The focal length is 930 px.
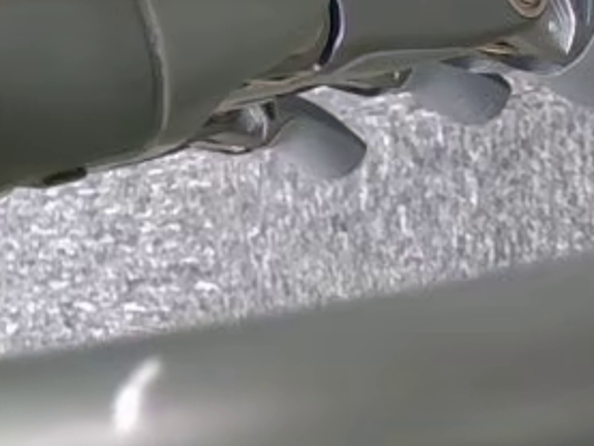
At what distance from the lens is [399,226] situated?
0.708 m

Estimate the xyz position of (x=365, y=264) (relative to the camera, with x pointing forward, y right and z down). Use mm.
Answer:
(726, 55, 33)

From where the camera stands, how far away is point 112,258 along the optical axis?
88.6cm

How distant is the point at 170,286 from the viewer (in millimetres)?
846

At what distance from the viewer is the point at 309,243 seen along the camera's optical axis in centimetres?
75.7

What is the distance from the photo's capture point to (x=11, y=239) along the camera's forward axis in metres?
0.964

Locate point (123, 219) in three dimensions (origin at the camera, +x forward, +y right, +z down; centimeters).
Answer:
(87.6, -14.9, 0.0)

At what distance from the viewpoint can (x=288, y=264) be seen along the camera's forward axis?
771 millimetres

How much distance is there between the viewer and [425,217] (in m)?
0.695

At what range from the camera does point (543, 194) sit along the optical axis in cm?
63.9

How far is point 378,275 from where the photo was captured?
2.360ft
